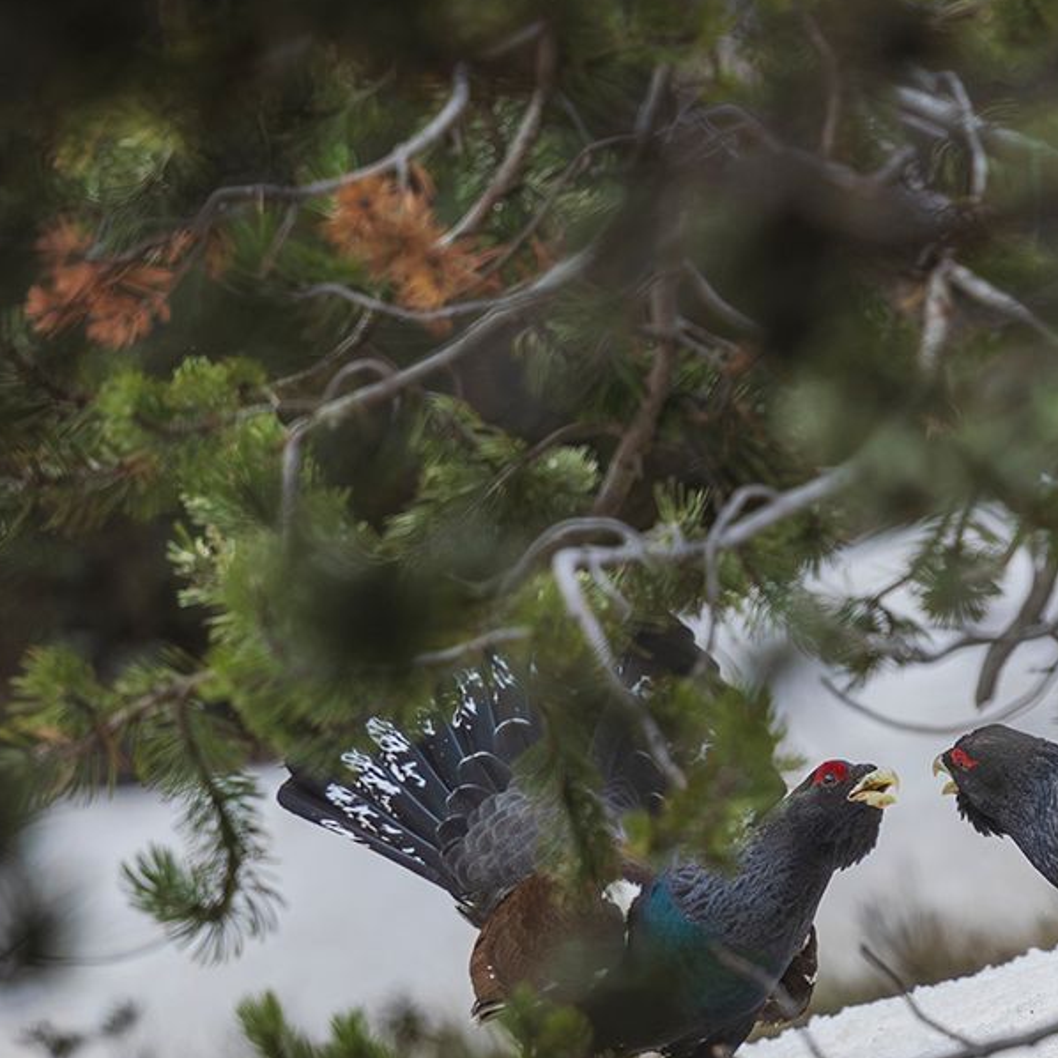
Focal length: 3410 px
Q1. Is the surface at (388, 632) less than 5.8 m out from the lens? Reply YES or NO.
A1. YES.

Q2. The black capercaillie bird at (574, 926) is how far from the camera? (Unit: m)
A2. Roughly 3.945 m.

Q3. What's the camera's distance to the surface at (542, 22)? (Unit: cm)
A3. 265.5 cm, roughly.

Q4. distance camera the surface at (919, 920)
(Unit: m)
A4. Its depth is about 5.726 m.

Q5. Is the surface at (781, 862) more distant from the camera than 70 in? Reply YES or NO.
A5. YES.

